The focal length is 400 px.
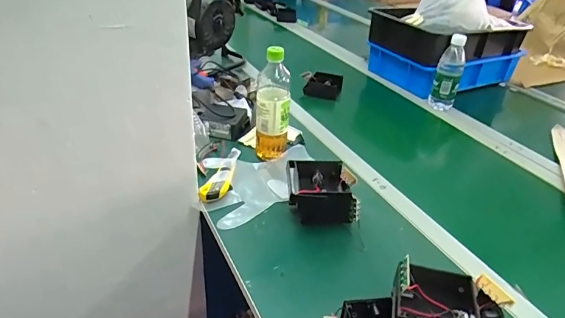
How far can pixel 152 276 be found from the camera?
28.94 inches

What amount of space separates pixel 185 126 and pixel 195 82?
13.27 inches

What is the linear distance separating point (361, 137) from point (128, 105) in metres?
0.75

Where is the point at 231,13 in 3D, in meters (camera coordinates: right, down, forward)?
(-0.137, -0.392, 1.090)

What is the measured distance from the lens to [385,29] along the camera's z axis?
1.15m

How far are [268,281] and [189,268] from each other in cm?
25.6

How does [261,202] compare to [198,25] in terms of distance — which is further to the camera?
[198,25]

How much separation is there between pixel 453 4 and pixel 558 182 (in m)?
0.63

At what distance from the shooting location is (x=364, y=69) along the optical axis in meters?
1.29

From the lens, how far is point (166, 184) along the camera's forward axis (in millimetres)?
671

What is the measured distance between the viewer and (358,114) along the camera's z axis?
4.275 ft

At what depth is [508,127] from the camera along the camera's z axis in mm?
1345

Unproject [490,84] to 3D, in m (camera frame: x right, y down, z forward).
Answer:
(0.632, -0.225, 1.229)

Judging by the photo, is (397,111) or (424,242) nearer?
(424,242)

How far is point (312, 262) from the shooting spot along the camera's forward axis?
58.7 cm

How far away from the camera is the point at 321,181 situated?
676 millimetres

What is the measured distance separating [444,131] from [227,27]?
647mm

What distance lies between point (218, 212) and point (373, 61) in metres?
0.79

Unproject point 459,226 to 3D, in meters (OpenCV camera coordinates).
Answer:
(0.515, 0.195, 1.173)

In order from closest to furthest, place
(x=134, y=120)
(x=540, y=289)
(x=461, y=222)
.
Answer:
(x=134, y=120) → (x=540, y=289) → (x=461, y=222)

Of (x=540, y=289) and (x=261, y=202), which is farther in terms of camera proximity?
(x=540, y=289)

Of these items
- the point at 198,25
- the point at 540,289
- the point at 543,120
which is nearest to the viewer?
the point at 540,289

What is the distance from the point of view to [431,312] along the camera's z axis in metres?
0.46
